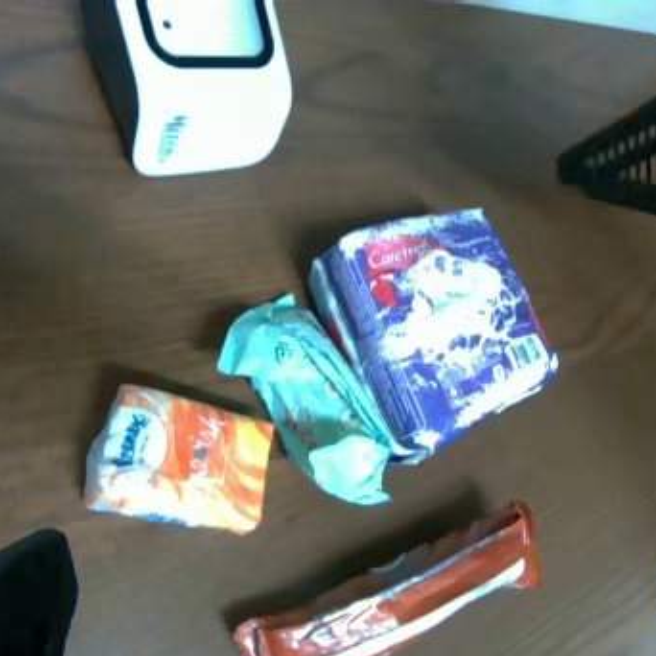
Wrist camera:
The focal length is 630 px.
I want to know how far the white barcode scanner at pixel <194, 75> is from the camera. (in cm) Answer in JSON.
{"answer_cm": 30.7}
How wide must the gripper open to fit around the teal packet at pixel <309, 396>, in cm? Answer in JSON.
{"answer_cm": 5.0}
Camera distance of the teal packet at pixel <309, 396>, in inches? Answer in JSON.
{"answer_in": 12.4}
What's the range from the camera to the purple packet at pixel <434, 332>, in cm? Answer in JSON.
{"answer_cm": 32.9}
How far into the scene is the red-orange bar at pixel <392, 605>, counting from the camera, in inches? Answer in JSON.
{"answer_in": 11.5}
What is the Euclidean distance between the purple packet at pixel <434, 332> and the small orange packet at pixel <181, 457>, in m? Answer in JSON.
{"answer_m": 0.141}
